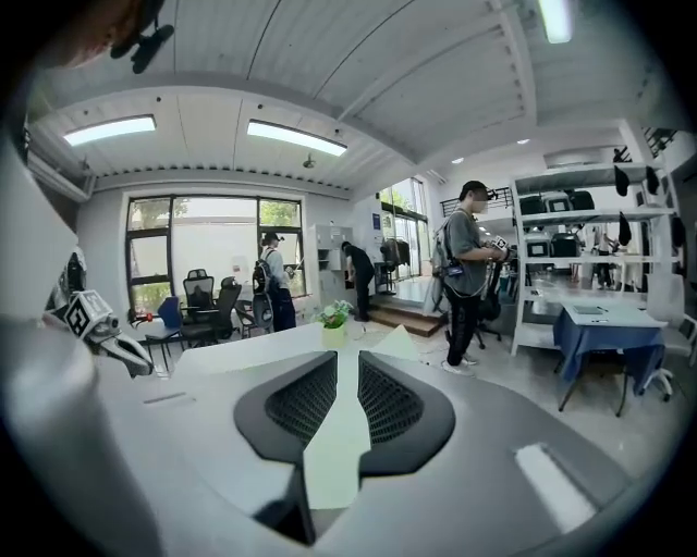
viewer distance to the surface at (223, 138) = 1.514 meters
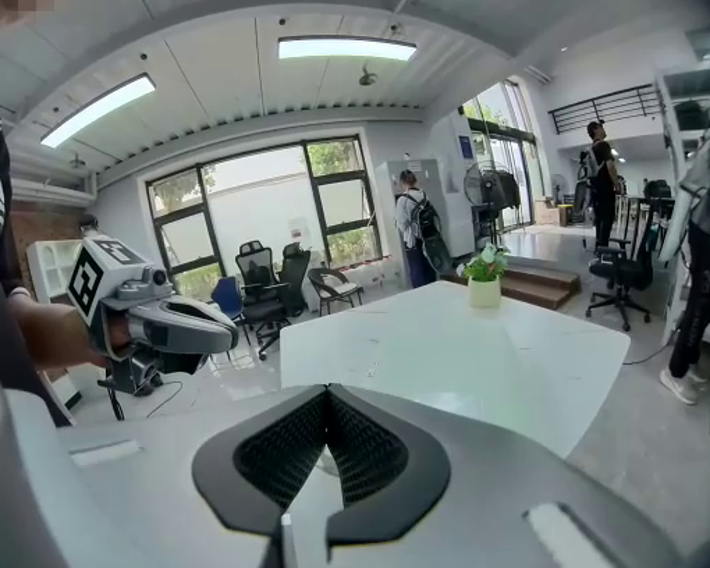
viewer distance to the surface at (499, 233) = 4.143 meters
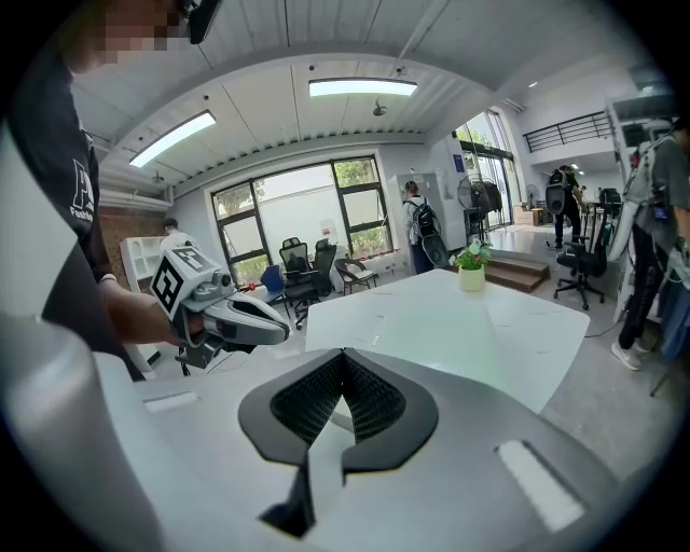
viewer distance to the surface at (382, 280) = 2.904 meters
